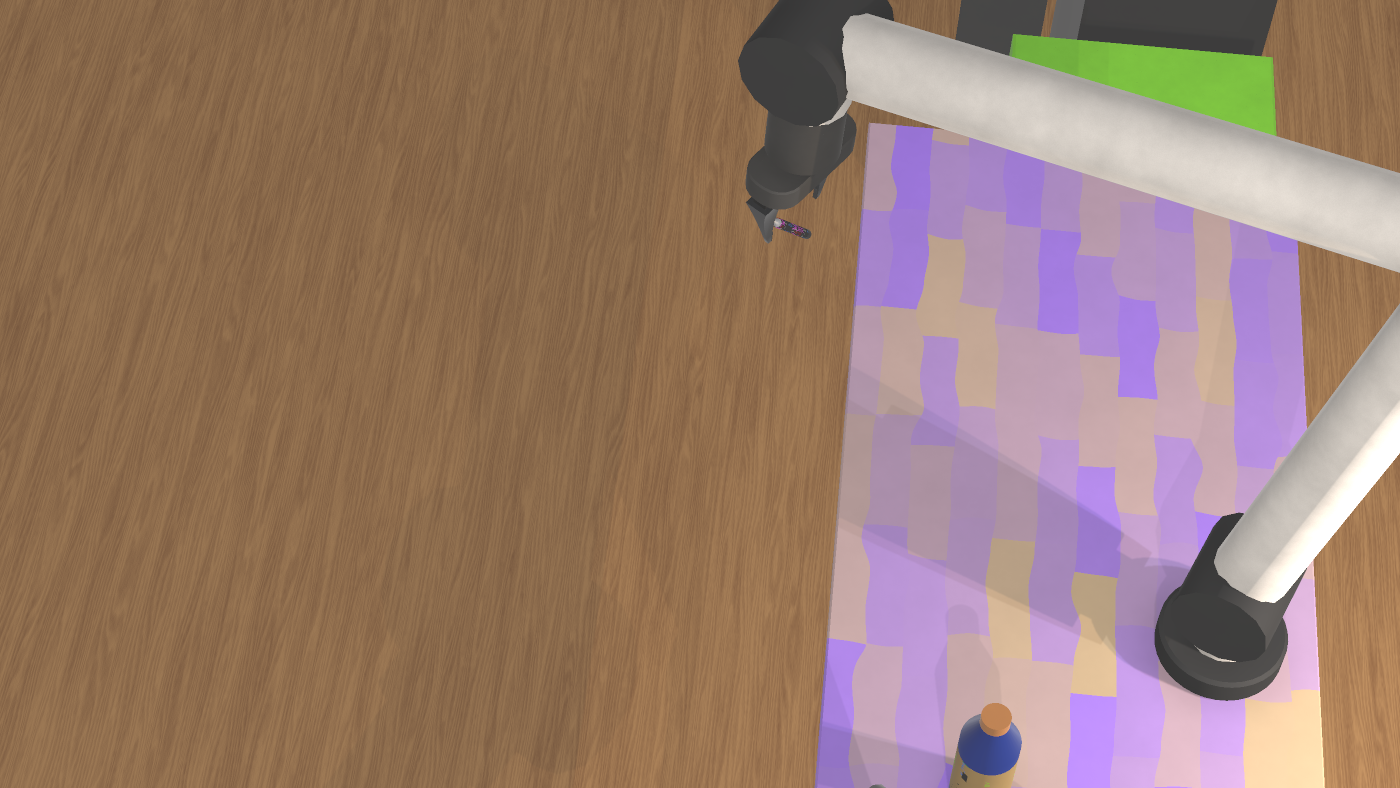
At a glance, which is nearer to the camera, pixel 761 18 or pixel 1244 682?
pixel 1244 682

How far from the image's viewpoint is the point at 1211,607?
2.626 m

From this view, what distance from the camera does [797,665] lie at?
347.0 centimetres

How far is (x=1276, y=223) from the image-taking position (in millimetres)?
2208

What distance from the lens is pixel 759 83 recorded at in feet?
7.845

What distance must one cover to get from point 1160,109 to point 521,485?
1.570 metres

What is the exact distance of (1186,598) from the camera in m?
2.637

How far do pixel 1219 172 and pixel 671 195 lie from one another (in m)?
1.810

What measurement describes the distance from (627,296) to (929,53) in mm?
1555

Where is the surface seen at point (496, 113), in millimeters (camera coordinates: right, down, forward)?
(-316, -436, 4044)

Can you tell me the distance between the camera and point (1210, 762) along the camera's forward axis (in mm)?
2687

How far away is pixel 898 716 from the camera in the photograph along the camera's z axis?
2.710m

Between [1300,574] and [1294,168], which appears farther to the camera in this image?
[1300,574]

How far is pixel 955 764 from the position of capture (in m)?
2.604

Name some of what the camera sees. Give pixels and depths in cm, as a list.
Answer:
- bottle [987,750]: 254.6 cm

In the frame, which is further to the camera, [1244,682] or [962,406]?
[962,406]

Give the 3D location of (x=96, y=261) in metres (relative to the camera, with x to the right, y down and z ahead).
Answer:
(-0.892, -0.196, 3.848)

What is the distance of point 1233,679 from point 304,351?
1582mm
